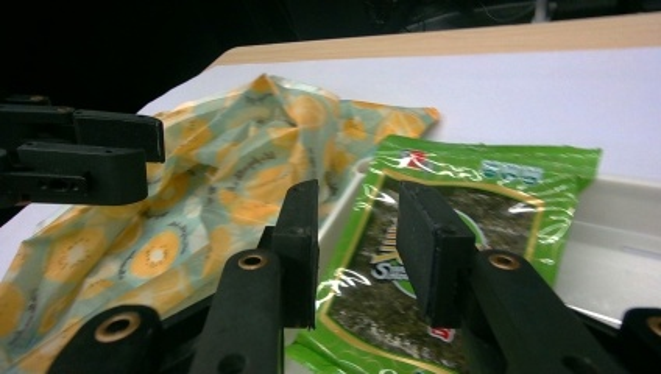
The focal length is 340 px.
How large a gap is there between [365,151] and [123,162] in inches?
6.64

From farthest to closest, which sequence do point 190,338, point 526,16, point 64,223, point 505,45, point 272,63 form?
1. point 526,16
2. point 272,63
3. point 505,45
4. point 64,223
5. point 190,338

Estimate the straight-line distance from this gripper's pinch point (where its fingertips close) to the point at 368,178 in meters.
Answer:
0.09

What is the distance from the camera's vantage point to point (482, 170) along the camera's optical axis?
17.8 cm

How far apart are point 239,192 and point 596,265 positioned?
19.8cm

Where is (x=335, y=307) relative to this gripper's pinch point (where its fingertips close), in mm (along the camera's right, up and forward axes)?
(-6, -56, 64)

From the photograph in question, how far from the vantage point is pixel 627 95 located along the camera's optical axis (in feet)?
0.79

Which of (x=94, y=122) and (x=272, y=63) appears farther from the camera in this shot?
(x=272, y=63)

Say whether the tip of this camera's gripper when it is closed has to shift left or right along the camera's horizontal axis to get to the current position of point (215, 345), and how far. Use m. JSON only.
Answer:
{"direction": "left", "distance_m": 0.026}

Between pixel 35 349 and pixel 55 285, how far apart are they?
4.6 centimetres

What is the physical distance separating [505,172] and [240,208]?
0.480 feet

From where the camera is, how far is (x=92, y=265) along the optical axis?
0.939 ft

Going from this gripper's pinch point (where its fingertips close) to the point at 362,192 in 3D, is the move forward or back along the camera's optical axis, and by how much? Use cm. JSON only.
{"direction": "forward", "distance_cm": 9.0}

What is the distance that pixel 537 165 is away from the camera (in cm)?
17.0

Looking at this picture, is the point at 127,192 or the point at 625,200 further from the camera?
the point at 625,200

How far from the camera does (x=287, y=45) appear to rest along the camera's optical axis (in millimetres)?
552

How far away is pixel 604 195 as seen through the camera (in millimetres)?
171

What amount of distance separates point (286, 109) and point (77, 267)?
0.710 ft

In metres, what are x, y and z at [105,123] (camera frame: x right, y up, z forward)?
(-0.108, 0.030, 0.161)

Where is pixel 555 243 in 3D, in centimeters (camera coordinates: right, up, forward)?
(10.0, -2.6, 14.9)

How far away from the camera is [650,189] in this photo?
158 mm

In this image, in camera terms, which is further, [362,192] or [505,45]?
[505,45]

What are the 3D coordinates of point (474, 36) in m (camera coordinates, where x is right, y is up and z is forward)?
(0.166, 0.172, 0.387)

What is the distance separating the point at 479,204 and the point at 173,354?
155 mm

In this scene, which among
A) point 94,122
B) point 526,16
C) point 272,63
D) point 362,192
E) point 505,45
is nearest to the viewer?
point 94,122

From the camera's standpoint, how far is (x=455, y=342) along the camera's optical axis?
5.87 inches

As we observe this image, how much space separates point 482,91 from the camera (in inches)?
11.55
